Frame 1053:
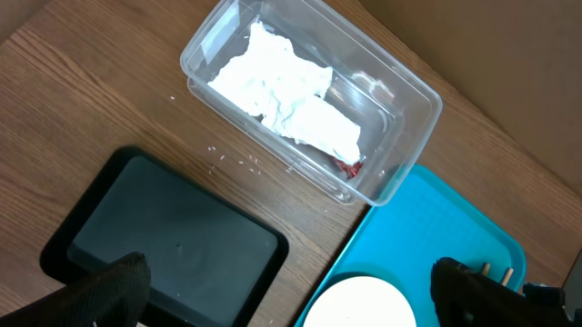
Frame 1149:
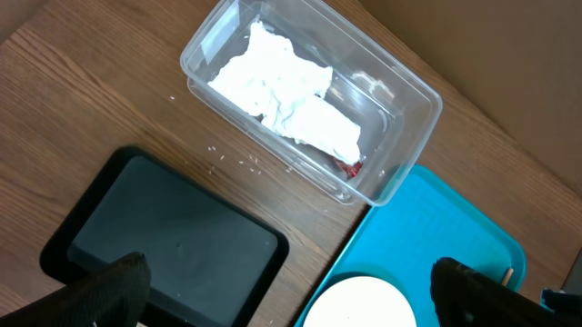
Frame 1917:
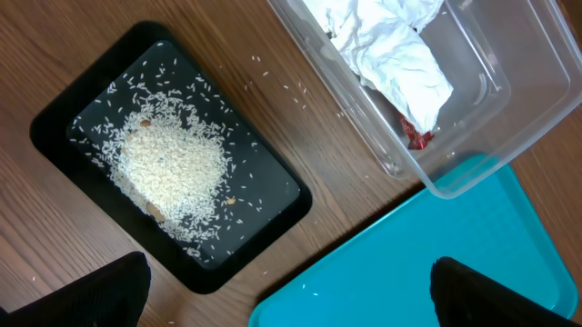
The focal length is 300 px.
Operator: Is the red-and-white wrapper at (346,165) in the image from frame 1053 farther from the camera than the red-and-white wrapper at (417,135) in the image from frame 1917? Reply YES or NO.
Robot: YES
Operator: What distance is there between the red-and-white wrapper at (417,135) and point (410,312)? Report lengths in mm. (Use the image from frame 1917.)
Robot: 266 millimetres
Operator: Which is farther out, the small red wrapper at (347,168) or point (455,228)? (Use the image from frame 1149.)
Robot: point (455,228)
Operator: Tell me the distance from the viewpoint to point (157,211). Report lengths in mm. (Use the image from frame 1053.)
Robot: 419 millimetres
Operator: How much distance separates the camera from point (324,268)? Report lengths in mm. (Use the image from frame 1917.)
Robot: 397 millimetres
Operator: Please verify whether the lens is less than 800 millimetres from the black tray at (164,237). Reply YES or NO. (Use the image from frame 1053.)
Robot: YES
